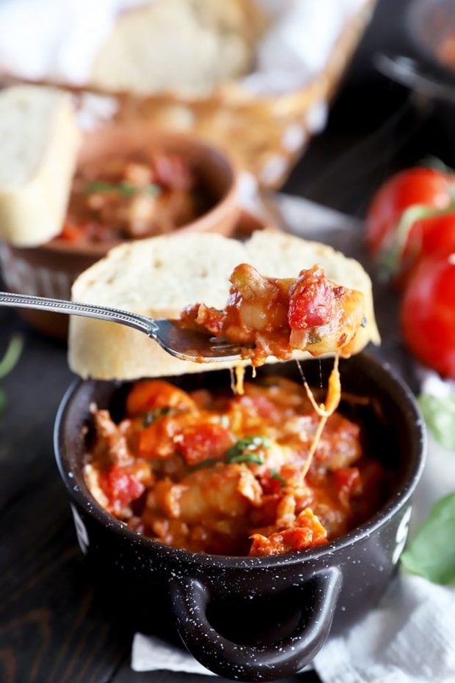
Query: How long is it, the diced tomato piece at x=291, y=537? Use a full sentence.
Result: The true length of the diced tomato piece at x=291, y=537, not its pixel size, is 0.9 inches.
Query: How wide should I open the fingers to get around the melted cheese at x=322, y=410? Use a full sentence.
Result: Edge to edge, the melted cheese at x=322, y=410 spans 0.3 inches.
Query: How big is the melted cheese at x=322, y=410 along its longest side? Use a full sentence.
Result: The true length of the melted cheese at x=322, y=410, not its pixel size, is 1.7 inches.
